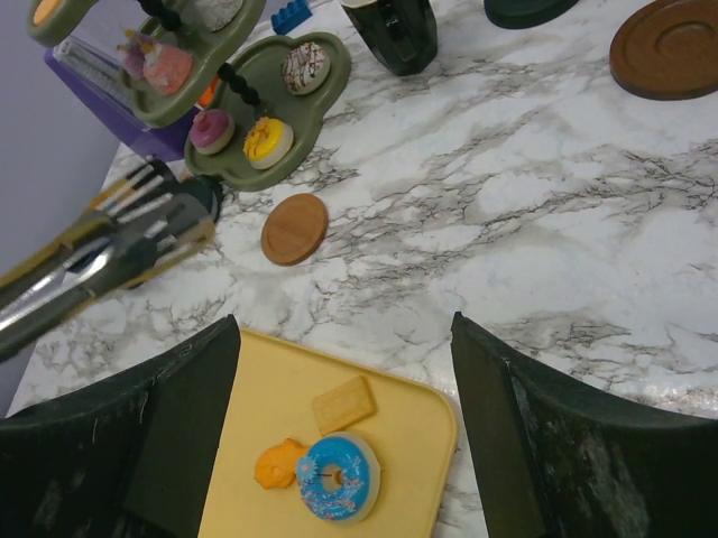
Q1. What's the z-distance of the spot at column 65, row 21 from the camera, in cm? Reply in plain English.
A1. The distance from the camera to the spot at column 65, row 21 is 39.7 cm.

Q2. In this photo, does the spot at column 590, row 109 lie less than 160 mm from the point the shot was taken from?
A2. no

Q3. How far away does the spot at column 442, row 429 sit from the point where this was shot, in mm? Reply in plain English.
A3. From the viewpoint of this photo, the spot at column 442, row 429 is 347 mm away.

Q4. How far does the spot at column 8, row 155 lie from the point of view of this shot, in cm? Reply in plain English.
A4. The camera is separated from the spot at column 8, row 155 by 70.2 cm.

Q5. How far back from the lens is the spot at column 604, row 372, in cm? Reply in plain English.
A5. In this image, the depth of the spot at column 604, row 372 is roughly 31.2 cm.

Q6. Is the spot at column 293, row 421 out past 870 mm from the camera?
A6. no

